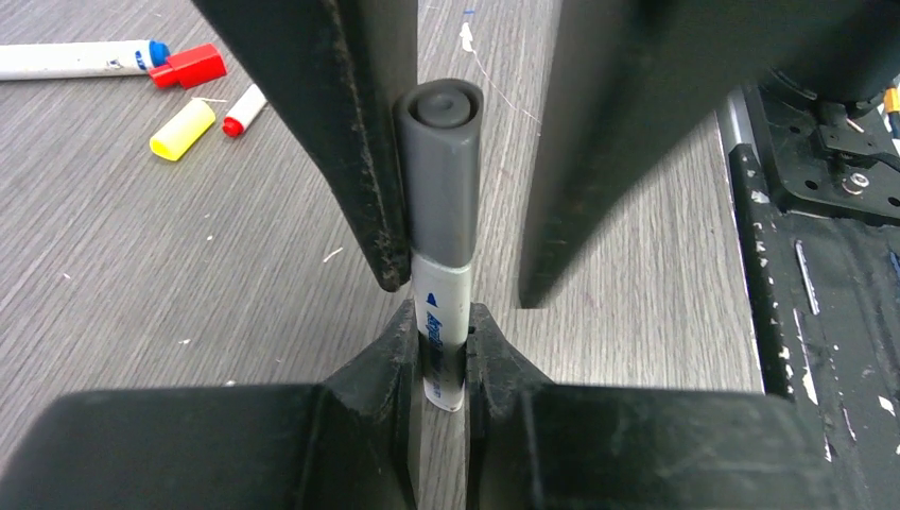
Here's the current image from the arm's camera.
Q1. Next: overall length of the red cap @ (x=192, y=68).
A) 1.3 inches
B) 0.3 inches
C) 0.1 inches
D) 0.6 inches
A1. A

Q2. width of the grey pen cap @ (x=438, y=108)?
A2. 0.4 inches

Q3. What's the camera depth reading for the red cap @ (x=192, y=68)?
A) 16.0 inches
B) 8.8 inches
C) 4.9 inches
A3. B

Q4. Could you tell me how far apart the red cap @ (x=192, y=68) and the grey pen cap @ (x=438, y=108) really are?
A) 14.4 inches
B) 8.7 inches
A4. B

